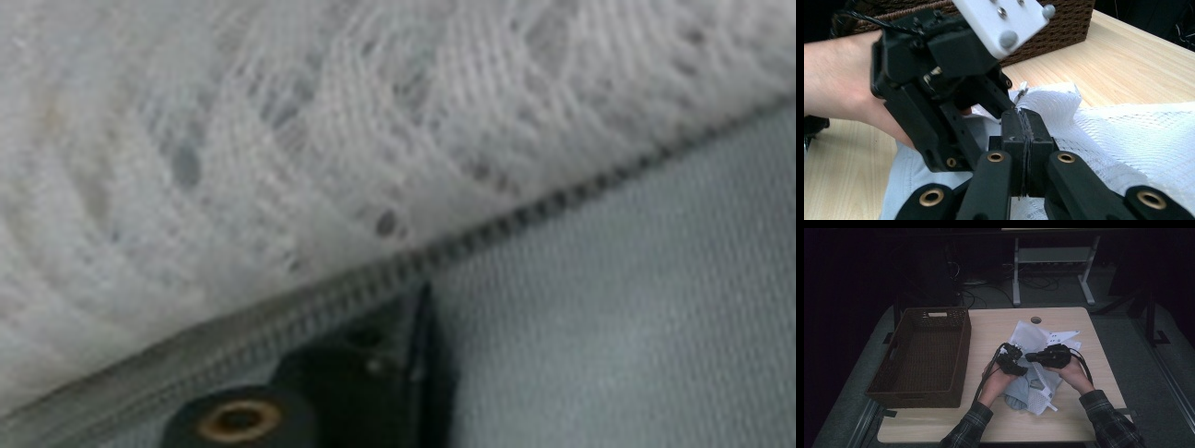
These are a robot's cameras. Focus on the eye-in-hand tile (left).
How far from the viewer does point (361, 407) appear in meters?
0.075

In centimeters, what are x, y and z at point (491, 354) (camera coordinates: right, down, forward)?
(0.8, 1.1, 7.8)

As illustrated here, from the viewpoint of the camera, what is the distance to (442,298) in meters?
0.082

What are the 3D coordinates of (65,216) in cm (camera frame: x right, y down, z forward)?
(-3.0, -0.1, 8.9)

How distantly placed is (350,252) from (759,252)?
0.112 ft

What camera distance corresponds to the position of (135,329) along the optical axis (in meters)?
0.089

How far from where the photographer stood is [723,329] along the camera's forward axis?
0.072 m

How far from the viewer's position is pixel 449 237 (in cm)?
7.5

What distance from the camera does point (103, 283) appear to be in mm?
87

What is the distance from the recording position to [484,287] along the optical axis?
0.080 metres

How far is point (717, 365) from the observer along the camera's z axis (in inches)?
2.80

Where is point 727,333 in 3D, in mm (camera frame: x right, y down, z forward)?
(27, 9, 71)

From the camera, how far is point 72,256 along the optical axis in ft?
0.289
